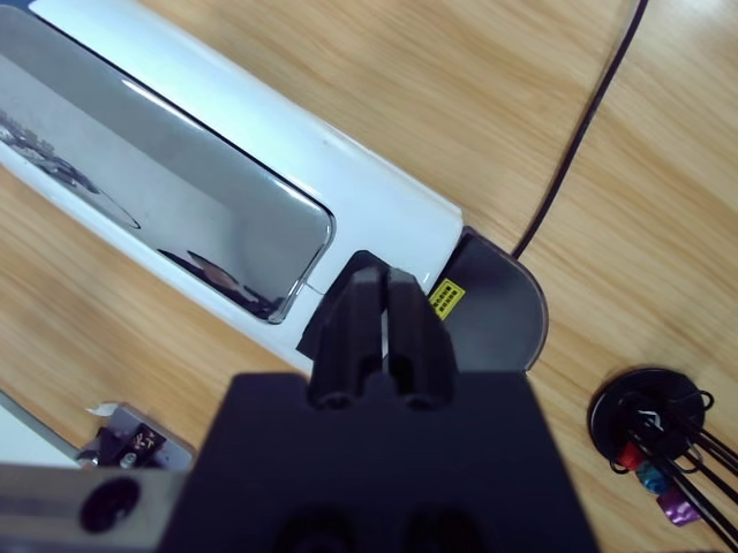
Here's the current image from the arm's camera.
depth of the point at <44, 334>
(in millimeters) Maybe 402 millimeters.
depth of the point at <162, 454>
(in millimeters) Maybe 404 millimeters.
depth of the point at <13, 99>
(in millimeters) Maybe 123 millimeters.
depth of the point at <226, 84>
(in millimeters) Maybe 126 millimeters.
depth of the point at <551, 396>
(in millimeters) Maybe 354 millimeters.
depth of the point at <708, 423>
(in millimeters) Maybe 343 millimeters.
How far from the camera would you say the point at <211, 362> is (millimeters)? That's 386 millimeters.
